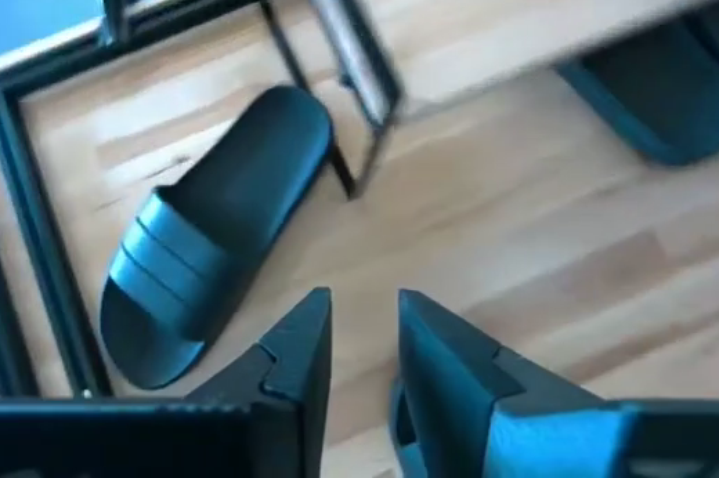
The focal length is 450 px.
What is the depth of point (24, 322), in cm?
36.4
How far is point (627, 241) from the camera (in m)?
0.364
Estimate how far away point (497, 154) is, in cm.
37.7
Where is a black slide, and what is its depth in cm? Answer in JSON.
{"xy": [191, 286], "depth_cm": 31.1}
